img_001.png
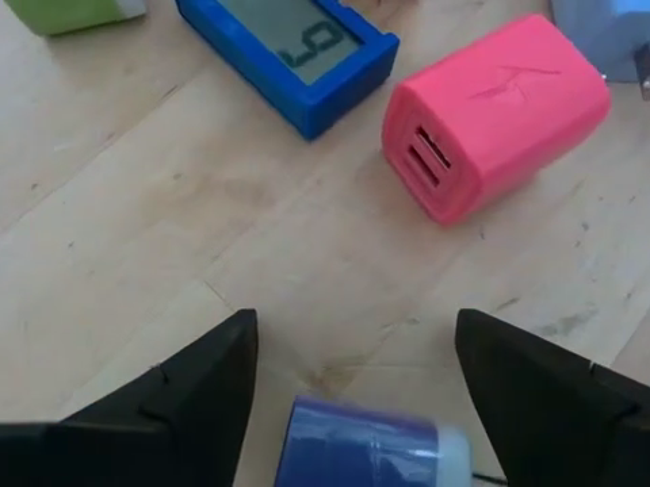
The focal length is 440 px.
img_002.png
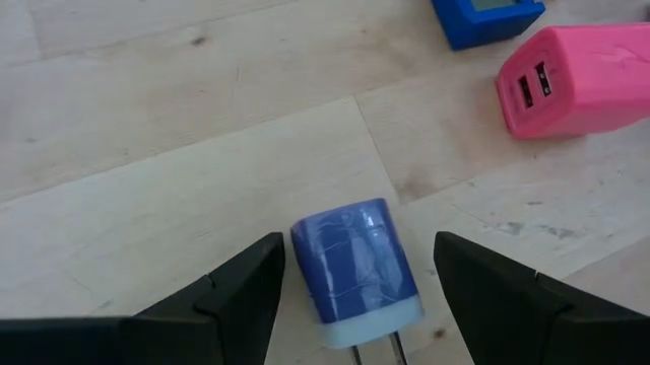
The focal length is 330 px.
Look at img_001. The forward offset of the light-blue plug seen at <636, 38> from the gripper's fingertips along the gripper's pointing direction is 3 cm.
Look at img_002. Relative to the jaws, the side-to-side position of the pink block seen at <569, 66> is 7 cm right.
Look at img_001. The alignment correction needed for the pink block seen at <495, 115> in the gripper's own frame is 3 cm right and 5 cm up.
